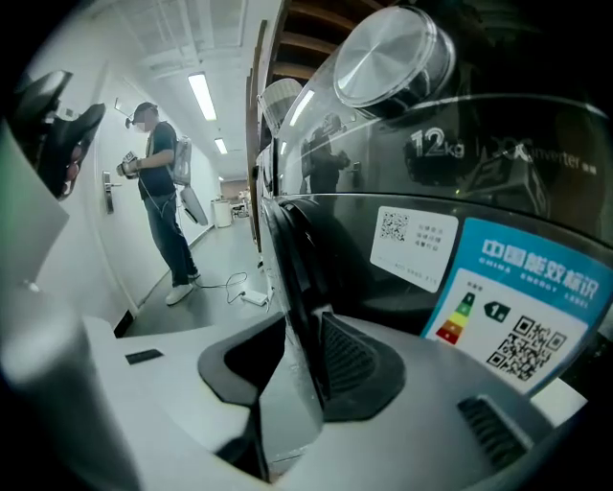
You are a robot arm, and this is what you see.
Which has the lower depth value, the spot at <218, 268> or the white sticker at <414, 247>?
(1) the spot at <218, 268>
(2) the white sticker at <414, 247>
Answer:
(2) the white sticker at <414, 247>
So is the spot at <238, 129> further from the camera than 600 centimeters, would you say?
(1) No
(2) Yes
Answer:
(1) No
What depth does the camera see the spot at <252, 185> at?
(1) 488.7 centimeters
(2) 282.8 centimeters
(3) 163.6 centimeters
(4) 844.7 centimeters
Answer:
(3) 163.6 centimeters
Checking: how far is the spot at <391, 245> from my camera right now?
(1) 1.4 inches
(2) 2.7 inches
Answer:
(2) 2.7 inches
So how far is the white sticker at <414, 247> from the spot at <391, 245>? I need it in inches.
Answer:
0.5 inches
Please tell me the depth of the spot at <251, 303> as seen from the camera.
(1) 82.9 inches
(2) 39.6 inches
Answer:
(2) 39.6 inches
